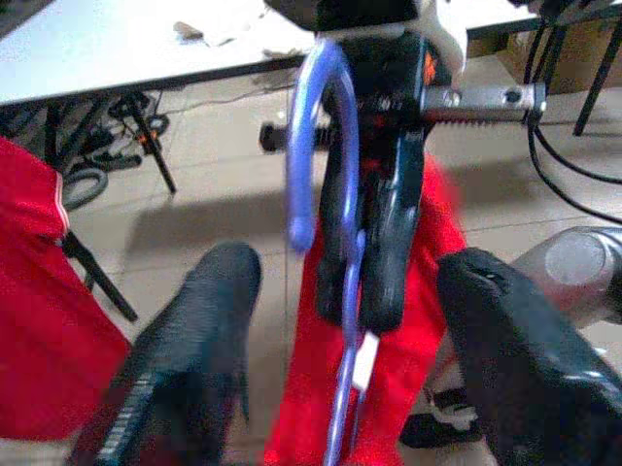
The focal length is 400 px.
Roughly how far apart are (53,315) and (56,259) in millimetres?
98

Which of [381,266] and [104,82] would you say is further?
[104,82]

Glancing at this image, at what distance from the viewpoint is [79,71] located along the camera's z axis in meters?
0.679

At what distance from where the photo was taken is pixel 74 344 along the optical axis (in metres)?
0.717

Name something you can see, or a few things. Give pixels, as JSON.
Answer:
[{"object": "hook", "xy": [302, 146]}]

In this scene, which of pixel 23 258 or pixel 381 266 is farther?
pixel 23 258

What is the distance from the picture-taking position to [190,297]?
0.075 meters

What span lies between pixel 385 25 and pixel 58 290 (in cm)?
71.9

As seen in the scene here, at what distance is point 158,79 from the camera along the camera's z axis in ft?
2.018

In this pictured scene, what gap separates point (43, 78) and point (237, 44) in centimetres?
34.4

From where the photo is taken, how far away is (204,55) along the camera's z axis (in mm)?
646

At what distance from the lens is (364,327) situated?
5.36 inches

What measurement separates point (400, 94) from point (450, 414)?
57.6cm

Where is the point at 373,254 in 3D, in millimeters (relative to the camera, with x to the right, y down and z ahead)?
(20, 8, 136)

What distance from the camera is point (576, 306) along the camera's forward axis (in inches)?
13.26

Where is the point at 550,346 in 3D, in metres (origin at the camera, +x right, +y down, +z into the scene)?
(0.038, 0.018, 0.063)

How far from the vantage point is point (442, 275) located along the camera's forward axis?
0.099 m

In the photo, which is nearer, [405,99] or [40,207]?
[405,99]
